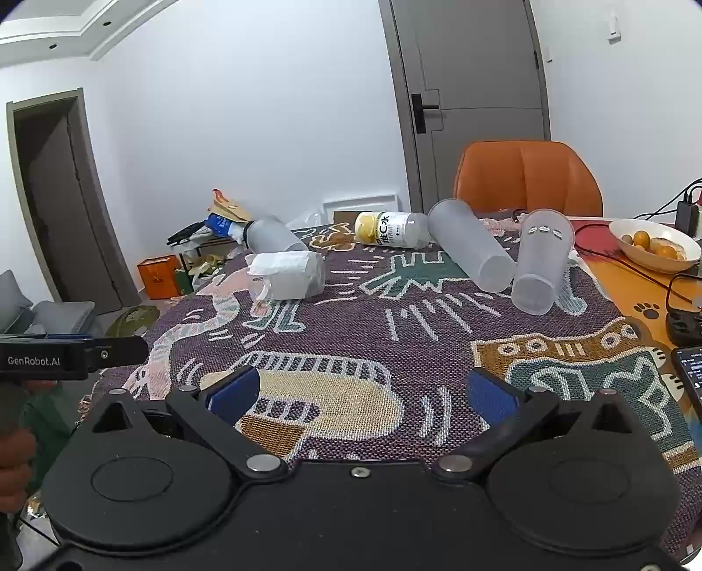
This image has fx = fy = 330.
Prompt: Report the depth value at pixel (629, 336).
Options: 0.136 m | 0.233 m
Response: 0.233 m

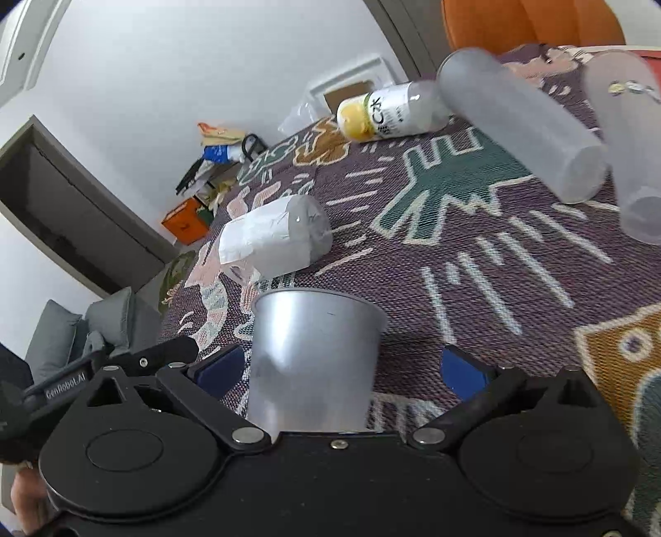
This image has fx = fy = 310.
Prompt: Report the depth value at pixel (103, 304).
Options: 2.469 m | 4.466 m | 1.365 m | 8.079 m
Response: 1.365 m

